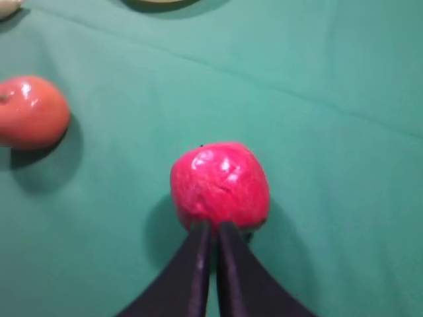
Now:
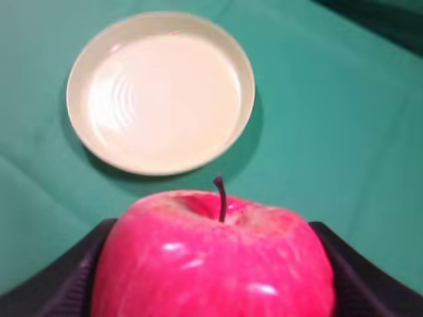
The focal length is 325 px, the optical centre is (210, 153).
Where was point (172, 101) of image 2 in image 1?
out of view
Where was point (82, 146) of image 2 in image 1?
out of view
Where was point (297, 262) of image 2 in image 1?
moved
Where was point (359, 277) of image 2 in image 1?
on the gripper
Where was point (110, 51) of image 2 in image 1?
out of view
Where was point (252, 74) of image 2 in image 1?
out of view
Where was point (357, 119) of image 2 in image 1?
out of view
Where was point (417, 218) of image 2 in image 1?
out of view
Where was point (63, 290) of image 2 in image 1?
on the gripper
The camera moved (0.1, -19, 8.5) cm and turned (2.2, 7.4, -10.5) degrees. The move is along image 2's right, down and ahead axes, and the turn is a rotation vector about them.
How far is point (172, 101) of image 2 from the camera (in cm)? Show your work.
Match in image 1: out of view, so can't triangulate
Depth by eye ≈ 33.3 cm
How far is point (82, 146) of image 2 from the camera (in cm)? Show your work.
Match in image 1: out of view, so can't triangulate
Depth by eye ≈ 31.4 cm
